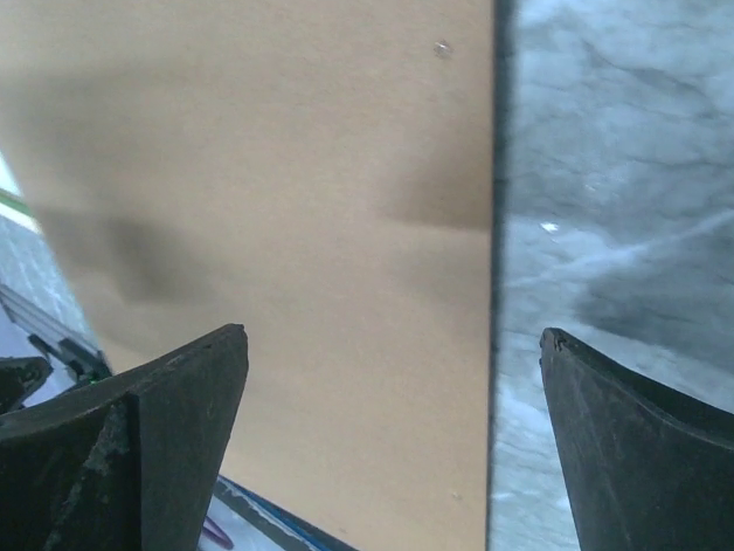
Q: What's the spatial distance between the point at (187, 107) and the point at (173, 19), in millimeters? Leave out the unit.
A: 33
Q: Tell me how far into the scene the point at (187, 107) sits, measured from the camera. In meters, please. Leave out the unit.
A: 0.217
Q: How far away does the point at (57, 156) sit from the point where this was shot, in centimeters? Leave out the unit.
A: 32.1
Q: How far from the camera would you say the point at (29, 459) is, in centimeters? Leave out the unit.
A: 6.9
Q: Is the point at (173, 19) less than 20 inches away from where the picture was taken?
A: Yes.
